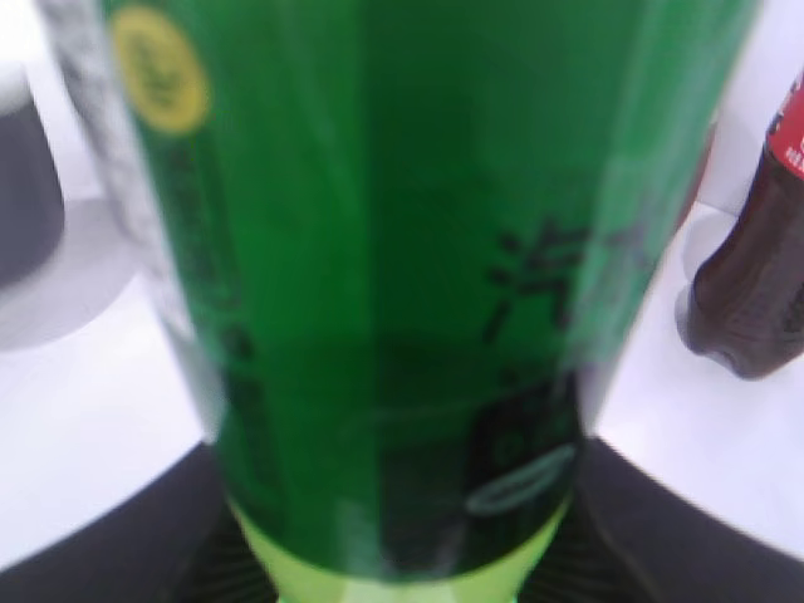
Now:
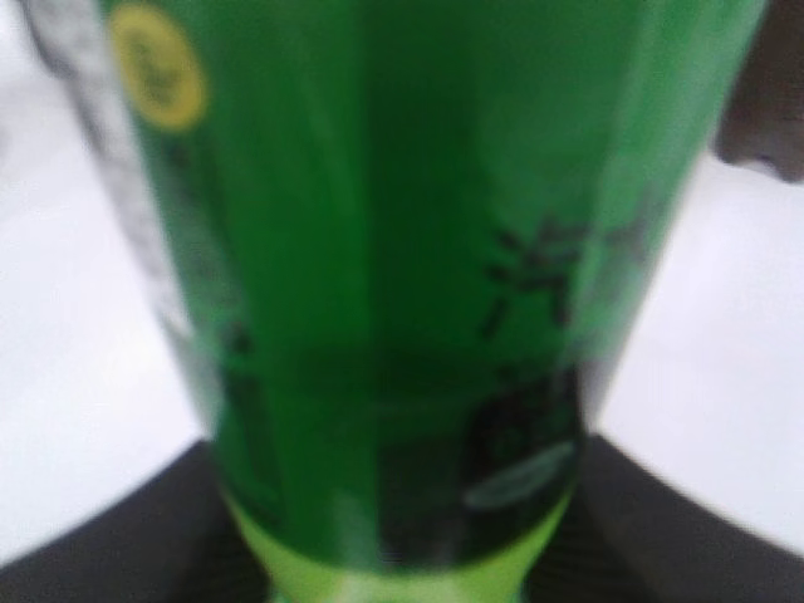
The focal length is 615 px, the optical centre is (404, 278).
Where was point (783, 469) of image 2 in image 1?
out of view
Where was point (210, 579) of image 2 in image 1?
on the gripper
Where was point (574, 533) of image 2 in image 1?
on the gripper
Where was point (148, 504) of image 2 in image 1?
on the gripper
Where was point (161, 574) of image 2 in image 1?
on the gripper
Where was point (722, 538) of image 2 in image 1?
on the gripper
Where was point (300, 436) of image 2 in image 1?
on the gripper
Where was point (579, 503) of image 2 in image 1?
on the gripper
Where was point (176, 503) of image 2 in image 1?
on the gripper
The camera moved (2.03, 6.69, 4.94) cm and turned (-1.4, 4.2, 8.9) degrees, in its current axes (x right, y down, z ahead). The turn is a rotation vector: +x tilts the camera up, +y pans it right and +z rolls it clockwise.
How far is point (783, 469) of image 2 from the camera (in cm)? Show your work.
Same point in image 1: out of view, so can't triangulate
Depth ≈ 22.7 cm
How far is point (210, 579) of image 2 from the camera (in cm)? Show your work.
Same point in image 1: it moves with the camera, so can't triangulate
Depth ≈ 6.5 cm
